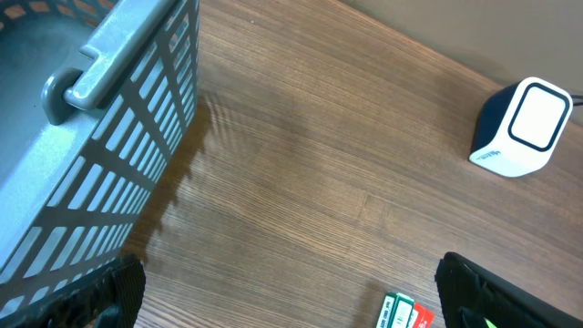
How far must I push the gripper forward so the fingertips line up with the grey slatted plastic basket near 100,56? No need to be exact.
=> 2 inches.
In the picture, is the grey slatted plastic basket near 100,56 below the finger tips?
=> No.
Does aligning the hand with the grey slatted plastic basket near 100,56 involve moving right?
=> No.
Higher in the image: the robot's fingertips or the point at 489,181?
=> The point at 489,181.
